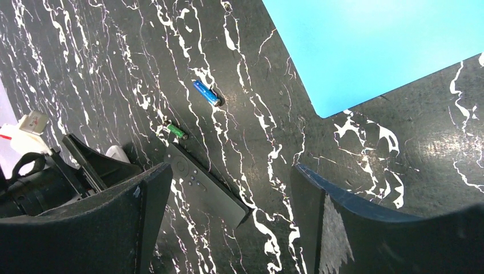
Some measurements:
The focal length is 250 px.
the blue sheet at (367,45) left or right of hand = right
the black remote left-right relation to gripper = left
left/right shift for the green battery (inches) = 3.4 to the left
